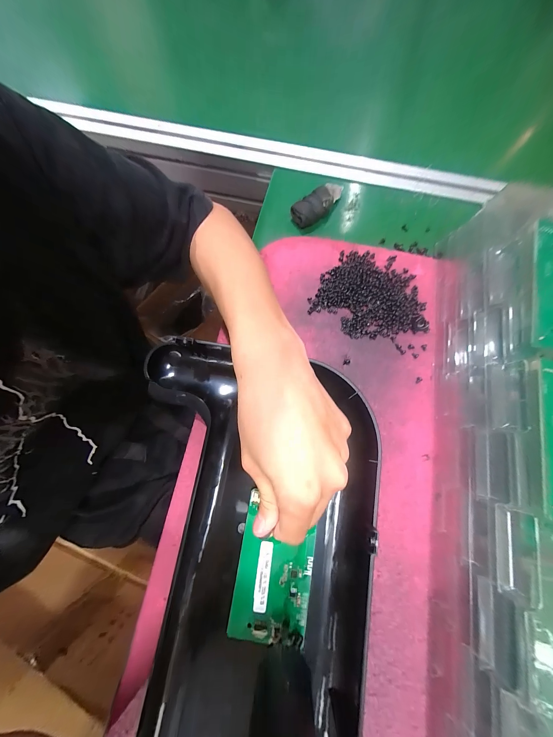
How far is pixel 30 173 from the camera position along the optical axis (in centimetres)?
16.0

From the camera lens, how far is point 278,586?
19.8cm

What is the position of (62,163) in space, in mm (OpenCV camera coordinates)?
(-154, -148, 176)

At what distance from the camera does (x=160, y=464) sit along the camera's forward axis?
38.2cm

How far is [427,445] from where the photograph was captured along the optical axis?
232 millimetres

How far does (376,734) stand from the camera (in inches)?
7.27

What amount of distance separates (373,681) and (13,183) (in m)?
0.442

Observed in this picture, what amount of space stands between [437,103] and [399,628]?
4.077 ft

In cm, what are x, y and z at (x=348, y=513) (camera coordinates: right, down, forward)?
(6.4, 13.0, 21.9)

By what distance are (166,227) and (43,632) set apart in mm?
735

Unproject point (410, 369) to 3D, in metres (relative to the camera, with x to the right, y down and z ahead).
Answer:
(0.136, 0.001, 0.249)

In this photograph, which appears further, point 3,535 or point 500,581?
point 3,535

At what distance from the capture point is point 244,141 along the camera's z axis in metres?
0.334

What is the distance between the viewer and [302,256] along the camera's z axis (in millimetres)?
277

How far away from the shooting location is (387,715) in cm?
18.7

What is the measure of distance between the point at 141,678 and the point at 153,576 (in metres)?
0.070

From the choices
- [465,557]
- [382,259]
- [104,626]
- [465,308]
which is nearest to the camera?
[465,557]

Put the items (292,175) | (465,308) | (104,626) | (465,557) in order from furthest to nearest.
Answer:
1. (104,626)
2. (292,175)
3. (465,308)
4. (465,557)

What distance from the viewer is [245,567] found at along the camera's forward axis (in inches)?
7.98

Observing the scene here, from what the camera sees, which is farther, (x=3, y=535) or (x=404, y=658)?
(x=3, y=535)

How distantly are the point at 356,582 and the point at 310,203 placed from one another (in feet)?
1.246

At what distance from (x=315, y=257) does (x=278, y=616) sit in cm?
33.4
